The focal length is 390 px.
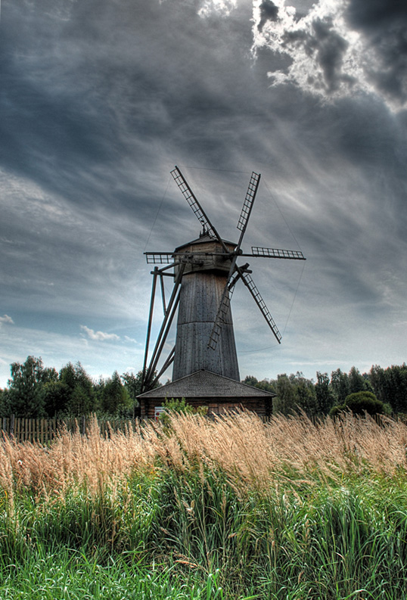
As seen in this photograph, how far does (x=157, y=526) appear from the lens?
13.5ft

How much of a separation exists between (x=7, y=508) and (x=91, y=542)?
0.92 m

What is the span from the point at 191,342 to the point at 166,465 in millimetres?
12930

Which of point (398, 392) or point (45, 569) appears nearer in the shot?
point (45, 569)

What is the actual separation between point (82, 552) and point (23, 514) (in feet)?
3.45

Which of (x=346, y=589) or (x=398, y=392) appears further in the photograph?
(x=398, y=392)

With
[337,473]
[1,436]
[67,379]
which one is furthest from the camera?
[67,379]

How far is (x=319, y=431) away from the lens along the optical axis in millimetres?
5891

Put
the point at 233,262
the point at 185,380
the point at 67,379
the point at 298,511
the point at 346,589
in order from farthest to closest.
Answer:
the point at 67,379 > the point at 233,262 > the point at 185,380 > the point at 298,511 > the point at 346,589

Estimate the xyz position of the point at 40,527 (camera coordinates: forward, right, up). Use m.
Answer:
(4.09, -1.71, -2.39)

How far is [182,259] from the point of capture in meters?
18.5

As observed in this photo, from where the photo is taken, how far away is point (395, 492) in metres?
3.87

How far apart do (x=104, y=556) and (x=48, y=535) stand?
702 millimetres

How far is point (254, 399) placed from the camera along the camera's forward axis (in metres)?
15.6

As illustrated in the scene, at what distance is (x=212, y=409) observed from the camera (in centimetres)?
1508

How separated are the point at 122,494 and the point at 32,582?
1.21m

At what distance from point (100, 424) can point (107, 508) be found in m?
10.6

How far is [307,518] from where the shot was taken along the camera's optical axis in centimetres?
361

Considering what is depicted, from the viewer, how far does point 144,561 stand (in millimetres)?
3691

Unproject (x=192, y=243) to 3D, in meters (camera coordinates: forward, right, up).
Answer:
(19.23, -0.54, 2.80)

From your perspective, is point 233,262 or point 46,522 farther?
point 233,262

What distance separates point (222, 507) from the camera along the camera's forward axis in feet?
12.2

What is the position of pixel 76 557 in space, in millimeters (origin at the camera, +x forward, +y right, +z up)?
(3609, -1180, -2381)
